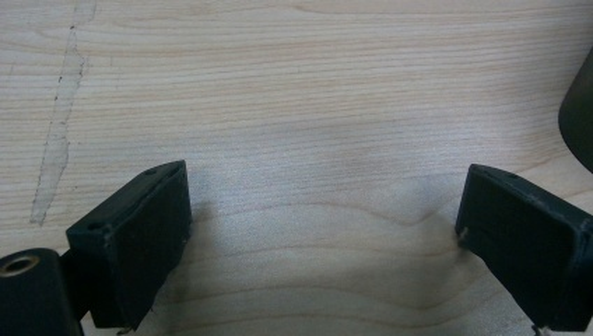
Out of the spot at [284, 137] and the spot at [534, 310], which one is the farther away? That's the spot at [284, 137].
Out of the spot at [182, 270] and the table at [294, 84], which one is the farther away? That's the table at [294, 84].
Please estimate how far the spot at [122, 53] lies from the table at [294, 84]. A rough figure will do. ~9 cm
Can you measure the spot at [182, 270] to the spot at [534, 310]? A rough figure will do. Around 11 cm.
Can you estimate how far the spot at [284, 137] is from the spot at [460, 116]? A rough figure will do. About 9 cm.
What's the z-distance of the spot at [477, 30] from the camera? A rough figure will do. Maybe 17 cm.
